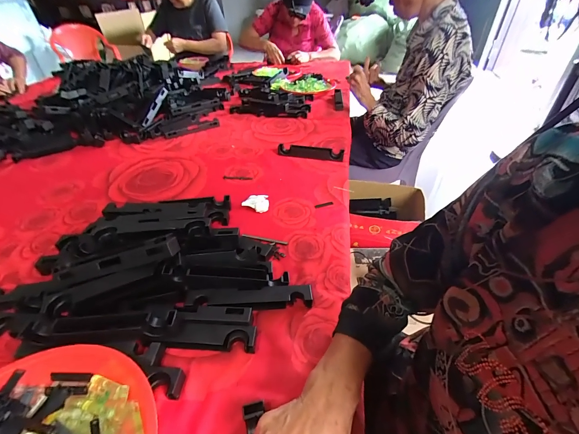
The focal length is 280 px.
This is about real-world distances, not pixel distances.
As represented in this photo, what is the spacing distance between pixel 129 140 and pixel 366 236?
89.8 cm

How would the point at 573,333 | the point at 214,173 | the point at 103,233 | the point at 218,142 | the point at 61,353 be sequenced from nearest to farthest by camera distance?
the point at 573,333 → the point at 61,353 → the point at 103,233 → the point at 214,173 → the point at 218,142

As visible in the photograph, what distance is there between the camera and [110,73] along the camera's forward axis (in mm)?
1100

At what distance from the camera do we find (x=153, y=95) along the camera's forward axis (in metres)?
1.116

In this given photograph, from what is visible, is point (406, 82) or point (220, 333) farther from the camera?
point (406, 82)

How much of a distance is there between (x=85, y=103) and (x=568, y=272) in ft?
4.440

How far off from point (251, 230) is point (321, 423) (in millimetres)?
392

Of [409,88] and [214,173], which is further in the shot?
[409,88]

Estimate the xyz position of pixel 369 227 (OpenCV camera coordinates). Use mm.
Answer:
(281, 36, 977)

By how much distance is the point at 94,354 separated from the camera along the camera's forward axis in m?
0.324

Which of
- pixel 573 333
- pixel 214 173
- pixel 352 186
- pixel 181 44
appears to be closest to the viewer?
pixel 573 333

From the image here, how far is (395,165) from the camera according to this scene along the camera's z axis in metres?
1.123

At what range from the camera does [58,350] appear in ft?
1.063

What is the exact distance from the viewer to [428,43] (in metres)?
0.858

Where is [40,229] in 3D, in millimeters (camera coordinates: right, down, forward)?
(-556, 29, 626)

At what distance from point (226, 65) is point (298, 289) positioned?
5.359ft

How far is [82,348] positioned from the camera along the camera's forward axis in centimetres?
32.6

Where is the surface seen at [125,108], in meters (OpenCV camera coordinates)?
(-0.652, -0.432, 1.114)

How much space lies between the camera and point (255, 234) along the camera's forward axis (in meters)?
0.582

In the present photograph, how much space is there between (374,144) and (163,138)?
0.793 meters

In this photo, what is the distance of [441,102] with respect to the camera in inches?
35.75

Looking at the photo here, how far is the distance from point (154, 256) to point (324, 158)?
1.883 feet

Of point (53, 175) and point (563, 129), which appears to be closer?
point (563, 129)
